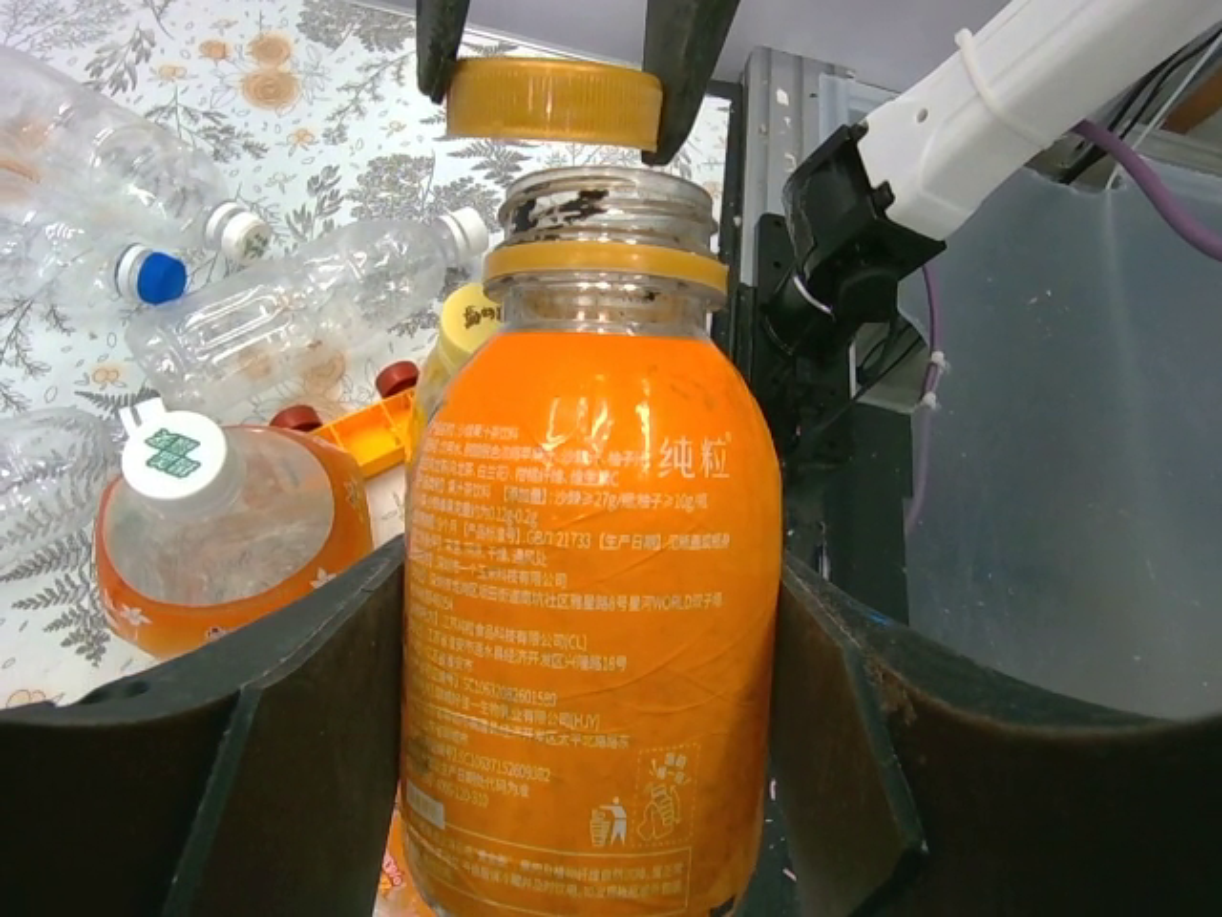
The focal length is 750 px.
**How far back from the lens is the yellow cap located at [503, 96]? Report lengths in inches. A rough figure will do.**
Approximately 5 in.

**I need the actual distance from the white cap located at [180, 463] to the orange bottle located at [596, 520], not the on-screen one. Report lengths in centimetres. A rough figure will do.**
Approximately 17 cm.

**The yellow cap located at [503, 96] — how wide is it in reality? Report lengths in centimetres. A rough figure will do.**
Approximately 1 cm.

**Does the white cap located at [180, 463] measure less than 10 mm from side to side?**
No.

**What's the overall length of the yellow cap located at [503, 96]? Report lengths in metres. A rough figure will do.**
Approximately 0.04 m.

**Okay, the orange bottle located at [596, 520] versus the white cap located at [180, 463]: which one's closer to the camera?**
The orange bottle.

